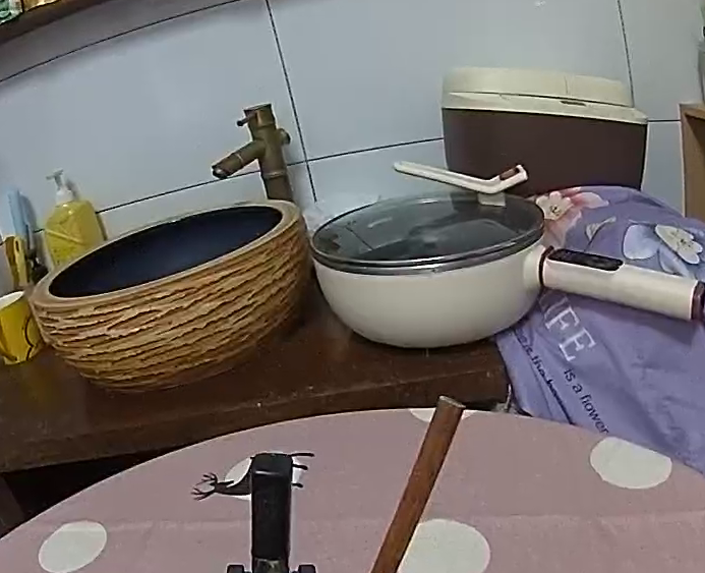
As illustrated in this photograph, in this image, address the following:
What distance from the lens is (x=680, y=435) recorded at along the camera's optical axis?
1.891 ft

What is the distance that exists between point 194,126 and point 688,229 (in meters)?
0.773

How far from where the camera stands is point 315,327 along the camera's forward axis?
2.739 feet

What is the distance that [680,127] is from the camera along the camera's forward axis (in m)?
1.041

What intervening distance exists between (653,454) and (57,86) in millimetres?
1045

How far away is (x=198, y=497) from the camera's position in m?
0.529

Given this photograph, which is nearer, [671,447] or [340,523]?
[340,523]

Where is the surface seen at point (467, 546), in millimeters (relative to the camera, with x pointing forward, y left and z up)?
(419, -87, -183)

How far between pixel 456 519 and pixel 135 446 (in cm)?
40.4

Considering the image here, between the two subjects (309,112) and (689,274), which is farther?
(309,112)

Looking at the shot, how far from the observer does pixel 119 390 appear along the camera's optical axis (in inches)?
29.68

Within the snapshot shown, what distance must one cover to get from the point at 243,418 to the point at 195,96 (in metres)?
0.601

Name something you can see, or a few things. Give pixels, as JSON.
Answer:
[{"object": "black chopstick", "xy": [270, 519]}]

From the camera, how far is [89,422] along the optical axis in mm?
700

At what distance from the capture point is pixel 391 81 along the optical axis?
1.016 metres

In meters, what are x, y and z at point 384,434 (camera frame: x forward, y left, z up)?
(0.577, -0.031, -0.137)

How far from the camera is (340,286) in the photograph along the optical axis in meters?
0.699

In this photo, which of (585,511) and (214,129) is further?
(214,129)
